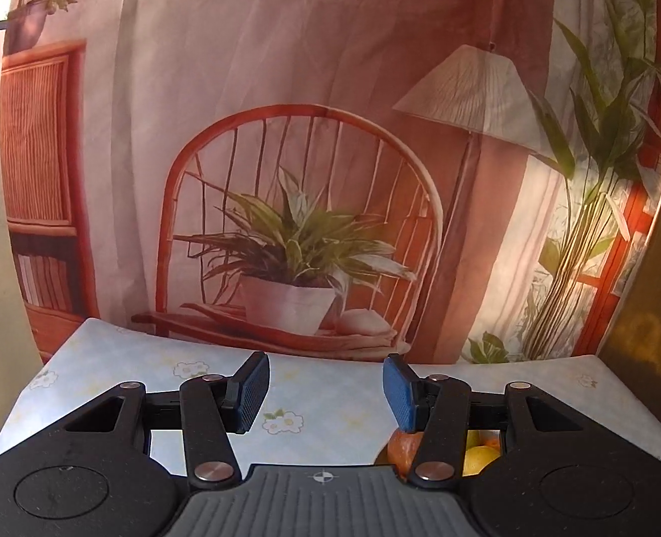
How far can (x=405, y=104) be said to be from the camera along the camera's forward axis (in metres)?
0.447

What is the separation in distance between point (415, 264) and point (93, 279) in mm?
513

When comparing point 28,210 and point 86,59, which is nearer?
point 86,59

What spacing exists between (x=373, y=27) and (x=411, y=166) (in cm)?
19.4

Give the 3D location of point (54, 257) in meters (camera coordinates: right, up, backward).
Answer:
(-0.458, 0.019, -0.500)

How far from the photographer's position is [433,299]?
581mm

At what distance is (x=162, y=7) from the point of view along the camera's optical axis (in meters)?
0.367

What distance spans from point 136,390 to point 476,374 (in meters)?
0.513

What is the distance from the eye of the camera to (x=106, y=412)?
0.078m

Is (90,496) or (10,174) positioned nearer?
(90,496)

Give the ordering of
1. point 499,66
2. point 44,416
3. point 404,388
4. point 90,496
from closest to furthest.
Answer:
point 90,496
point 404,388
point 44,416
point 499,66

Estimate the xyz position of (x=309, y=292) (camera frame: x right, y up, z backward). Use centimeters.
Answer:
(-3.1, -3.5, -55.2)

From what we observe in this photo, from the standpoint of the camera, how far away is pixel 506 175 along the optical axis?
19.65 inches

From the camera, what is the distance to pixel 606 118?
0.464 metres

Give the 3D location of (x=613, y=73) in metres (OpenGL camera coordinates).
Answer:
(0.477, 0.327, -0.428)

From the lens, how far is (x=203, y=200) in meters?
0.491

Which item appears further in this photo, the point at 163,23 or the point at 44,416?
the point at 163,23

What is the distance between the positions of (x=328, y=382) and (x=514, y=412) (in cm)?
39.9

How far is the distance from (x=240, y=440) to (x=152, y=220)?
1.099 ft

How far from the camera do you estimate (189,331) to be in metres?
0.578

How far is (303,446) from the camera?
0.353 meters

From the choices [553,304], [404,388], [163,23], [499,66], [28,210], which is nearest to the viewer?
[404,388]

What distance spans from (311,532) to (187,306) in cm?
57.0
